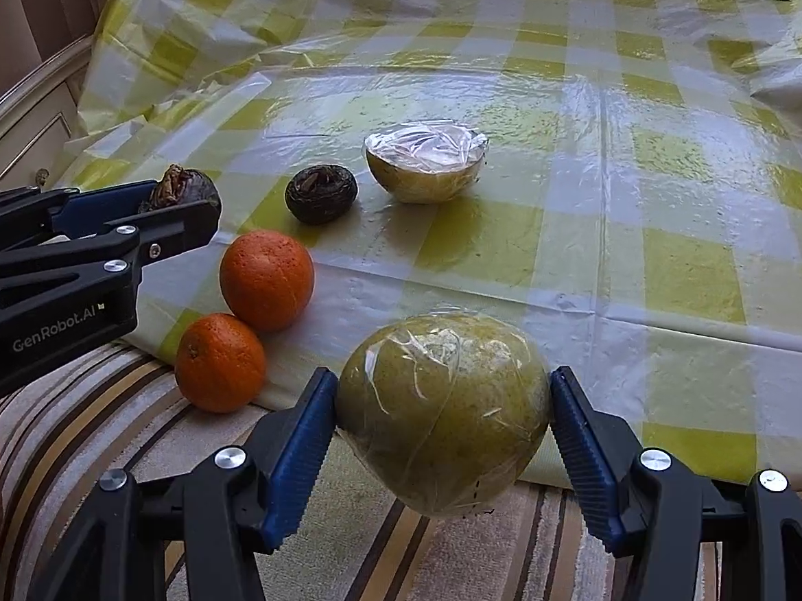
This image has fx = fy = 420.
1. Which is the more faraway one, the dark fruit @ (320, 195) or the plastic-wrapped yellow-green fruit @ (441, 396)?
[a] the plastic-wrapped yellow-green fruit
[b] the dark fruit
b
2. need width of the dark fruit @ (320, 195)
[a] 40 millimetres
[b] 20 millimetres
a
